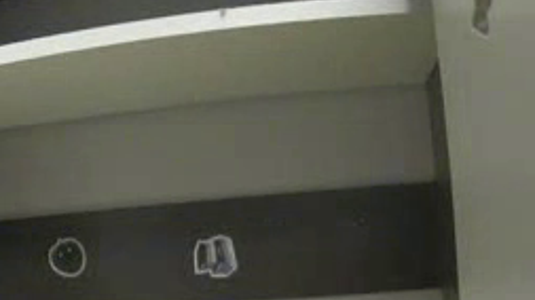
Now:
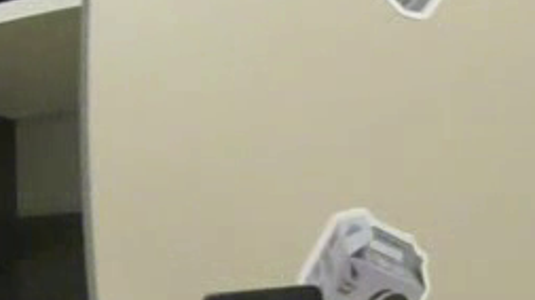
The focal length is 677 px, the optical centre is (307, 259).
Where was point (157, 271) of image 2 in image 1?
moved
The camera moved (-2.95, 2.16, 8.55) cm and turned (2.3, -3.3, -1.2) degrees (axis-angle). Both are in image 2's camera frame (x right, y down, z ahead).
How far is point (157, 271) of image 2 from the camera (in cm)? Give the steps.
In image 1: it moved, so can't triangulate
Depth by eye ≈ 23.4 cm
